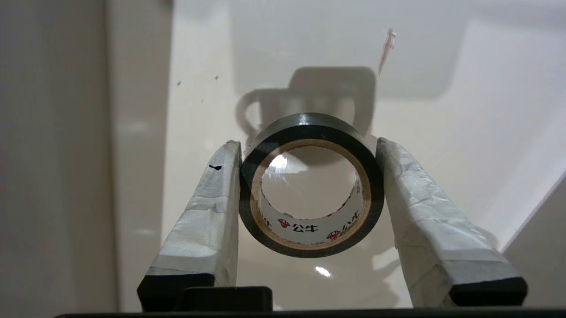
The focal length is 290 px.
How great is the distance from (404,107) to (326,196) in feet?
0.237

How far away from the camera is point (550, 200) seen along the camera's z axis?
17.9 centimetres

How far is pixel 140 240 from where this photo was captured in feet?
0.686

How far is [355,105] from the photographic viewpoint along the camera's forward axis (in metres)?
0.160

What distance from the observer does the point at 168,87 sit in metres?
0.158

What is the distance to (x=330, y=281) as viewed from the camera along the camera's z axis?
22.6 cm

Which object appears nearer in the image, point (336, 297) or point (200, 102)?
point (200, 102)

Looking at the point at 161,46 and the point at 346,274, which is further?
the point at 346,274

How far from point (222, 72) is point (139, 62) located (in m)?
0.043

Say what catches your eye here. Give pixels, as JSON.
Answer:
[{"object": "black tape roll", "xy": [310, 128]}]

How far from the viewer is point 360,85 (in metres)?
0.155

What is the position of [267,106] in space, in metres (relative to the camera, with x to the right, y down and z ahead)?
(-0.008, -0.032, 0.162)

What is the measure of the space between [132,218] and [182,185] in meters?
0.045

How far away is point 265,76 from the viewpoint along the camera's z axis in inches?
6.08

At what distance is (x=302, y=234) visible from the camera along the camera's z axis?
0.159 m

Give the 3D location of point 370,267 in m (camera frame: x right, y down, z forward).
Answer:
(0.067, 0.078, 0.218)

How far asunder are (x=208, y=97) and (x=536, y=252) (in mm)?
228

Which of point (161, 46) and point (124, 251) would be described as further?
point (124, 251)
